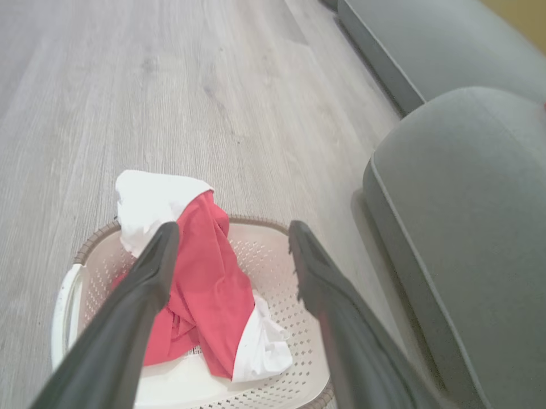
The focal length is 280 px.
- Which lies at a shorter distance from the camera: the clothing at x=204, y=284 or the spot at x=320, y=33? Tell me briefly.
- The clothing at x=204, y=284, I think.
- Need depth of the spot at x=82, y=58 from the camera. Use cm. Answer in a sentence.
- Its depth is about 63.5 centimeters.
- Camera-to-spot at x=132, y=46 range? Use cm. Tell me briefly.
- Around 73.7 centimeters.
